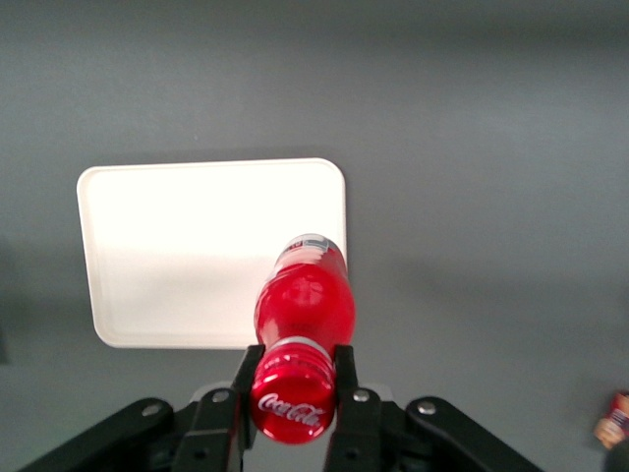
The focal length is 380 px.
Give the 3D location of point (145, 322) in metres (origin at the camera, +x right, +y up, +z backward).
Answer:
(-0.255, -0.126, -0.557)

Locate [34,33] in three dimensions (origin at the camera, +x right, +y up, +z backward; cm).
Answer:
(-38.6, 27.5, -51.0)

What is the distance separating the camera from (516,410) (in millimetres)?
541

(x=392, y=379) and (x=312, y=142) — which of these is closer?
(x=312, y=142)

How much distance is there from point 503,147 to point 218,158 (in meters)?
0.38

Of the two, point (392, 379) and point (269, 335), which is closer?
point (269, 335)

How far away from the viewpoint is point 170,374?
567 mm

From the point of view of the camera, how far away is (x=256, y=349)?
0.15 meters

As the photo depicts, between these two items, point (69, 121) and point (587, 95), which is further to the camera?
point (69, 121)

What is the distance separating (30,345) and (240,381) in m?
0.62

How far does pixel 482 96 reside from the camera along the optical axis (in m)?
0.48

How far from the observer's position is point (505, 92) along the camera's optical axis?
1.584 feet

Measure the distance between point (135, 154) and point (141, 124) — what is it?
4.3 cm

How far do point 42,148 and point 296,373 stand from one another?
0.59 metres

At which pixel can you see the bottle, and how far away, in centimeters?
[304,306], 17.1 centimeters

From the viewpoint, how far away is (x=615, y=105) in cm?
47.7

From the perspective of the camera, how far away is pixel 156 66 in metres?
0.51

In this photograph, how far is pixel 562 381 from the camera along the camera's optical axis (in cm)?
53.0
